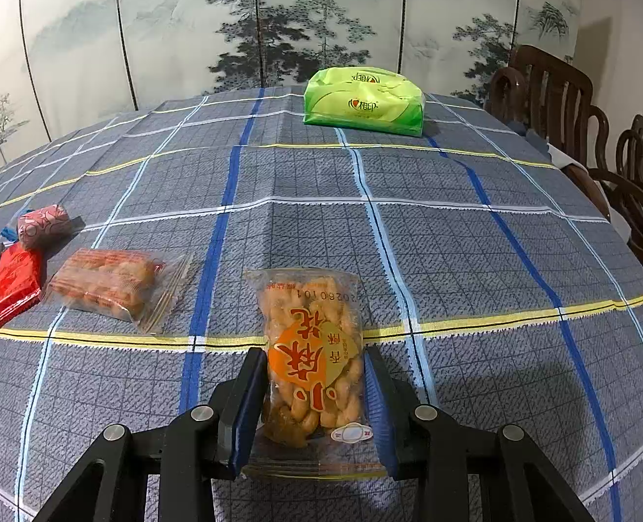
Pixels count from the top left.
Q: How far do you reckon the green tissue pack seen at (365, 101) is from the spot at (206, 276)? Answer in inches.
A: Approximately 9.9 inches.
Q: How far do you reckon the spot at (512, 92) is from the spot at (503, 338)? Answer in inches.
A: Approximately 44.9 inches.
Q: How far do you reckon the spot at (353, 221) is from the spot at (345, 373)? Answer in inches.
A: Approximately 4.5 inches.
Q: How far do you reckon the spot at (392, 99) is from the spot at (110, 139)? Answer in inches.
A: Approximately 16.1 inches.
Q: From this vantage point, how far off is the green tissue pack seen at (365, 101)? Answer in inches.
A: It's 11.6 inches away.
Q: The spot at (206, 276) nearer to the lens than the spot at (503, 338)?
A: No
